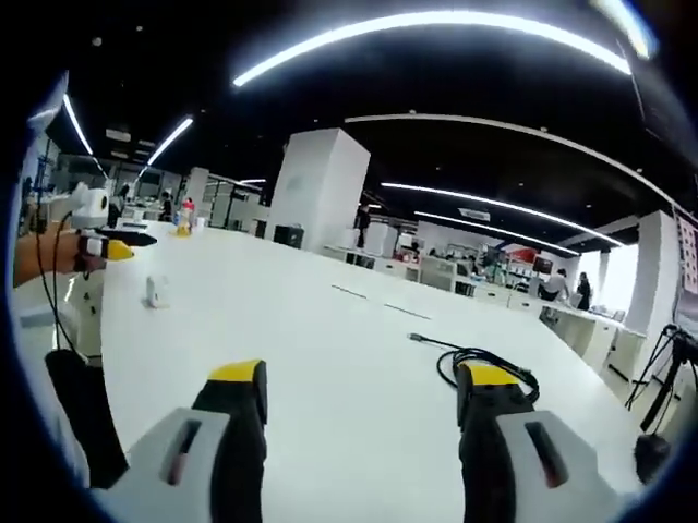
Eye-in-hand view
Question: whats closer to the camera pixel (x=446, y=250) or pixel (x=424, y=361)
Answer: pixel (x=424, y=361)

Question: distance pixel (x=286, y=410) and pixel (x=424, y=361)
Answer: about 0.7 feet

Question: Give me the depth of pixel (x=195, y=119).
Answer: about 9.5 feet

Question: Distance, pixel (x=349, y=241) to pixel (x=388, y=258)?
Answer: about 2.1 feet

